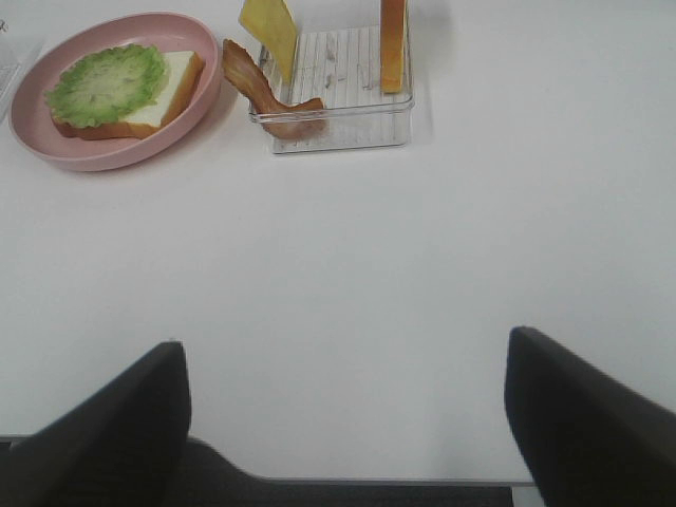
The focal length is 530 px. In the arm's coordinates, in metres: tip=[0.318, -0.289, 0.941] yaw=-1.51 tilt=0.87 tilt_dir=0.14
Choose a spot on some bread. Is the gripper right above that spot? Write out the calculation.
Bread: at (146, 120)
Where the gripper would land: (359, 464)
Gap right in the picture: about -0.184 m
Gap up in the picture: about 0.285 m
Picture right, in the arm's axes = (cos(yaw), sin(yaw)) = (cos(-1.51), sin(-1.51)) = (0.061, -0.998)
Picture up, in the arm's axes = (-sin(yaw), cos(yaw)) = (0.998, 0.061)
Move = gap right * picture right + gap up * picture up = -0.184 * (0.061, -0.998) + 0.285 * (0.998, 0.061) = (0.273, 0.201) m
Goal = tip + move = (0.318, -0.289) + (0.273, 0.201) = (0.591, -0.088) m
Distance to move = sqrt(0.273^2 + 0.201^2) = 0.339 m
Lined up (within 0.02 m)? 0.339 >= 0.02, so no
